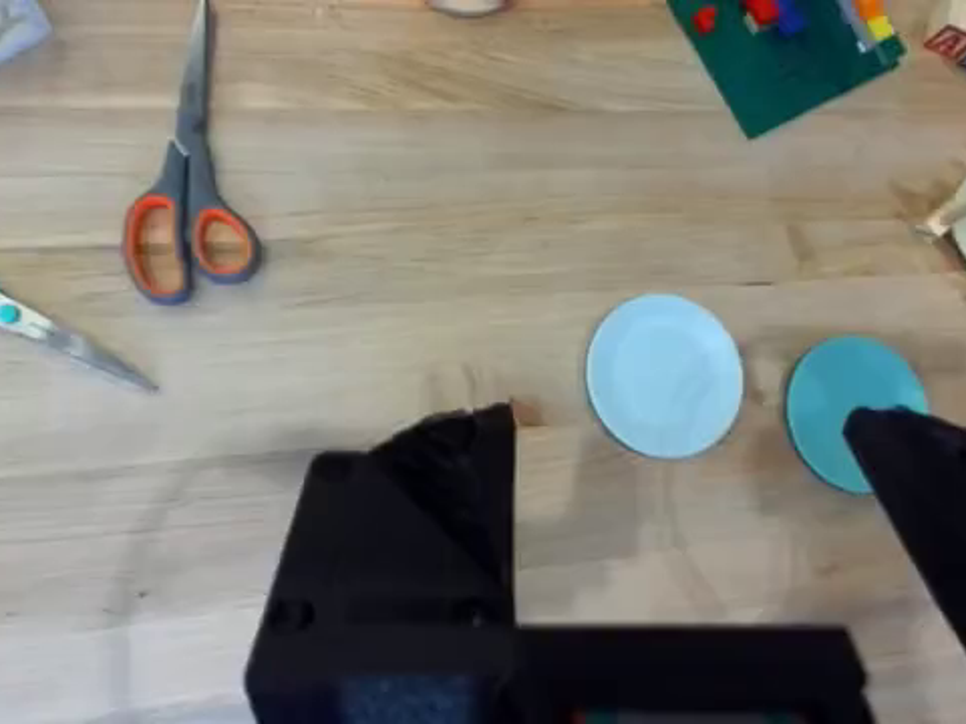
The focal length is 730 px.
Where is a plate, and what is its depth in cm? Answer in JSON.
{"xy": [663, 373], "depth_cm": 51.2}
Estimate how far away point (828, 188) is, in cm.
56.9
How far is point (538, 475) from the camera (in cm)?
48.4
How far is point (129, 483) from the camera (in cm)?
43.4
